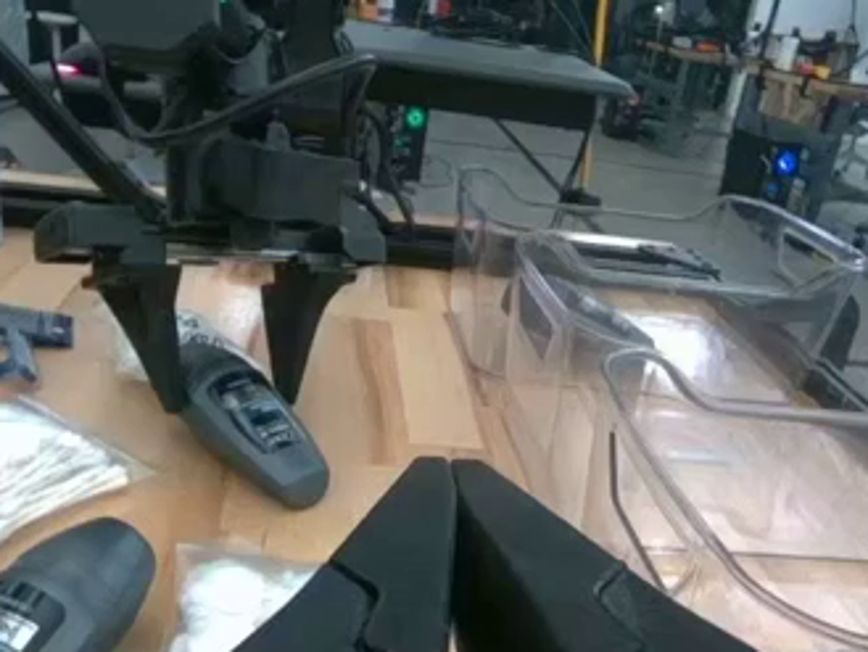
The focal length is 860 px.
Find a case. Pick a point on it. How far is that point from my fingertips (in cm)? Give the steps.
Where the fingertips would meet: at (463, 489), depth ≈ 10.9 cm
Case: at (262, 436), depth ≈ 40.4 cm
Forward = object depth - fingertip depth = 40.4 - 10.9 = 29.5 cm
Right of the fingertips ≈ -6.6 cm
Down from the fingertips ≈ 2.5 cm
Straight-line distance = √(forward² + right² + down²) = √(29.5² + (-6.6)² + 2.5²) = 30.3 cm
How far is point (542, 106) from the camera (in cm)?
107.5
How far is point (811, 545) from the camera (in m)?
0.425
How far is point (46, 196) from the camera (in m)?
0.754
